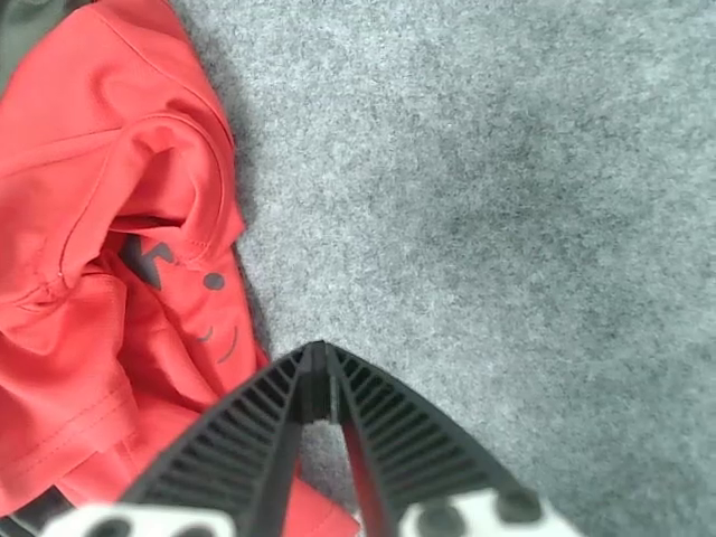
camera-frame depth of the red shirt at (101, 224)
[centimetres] 18.8 centimetres
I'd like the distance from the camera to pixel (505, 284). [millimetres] 225 millimetres
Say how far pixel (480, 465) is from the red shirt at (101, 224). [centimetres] 16.2 centimetres
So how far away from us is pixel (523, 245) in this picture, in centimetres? 22.4 centimetres
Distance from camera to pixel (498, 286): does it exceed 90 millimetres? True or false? true
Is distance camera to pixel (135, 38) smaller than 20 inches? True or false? true
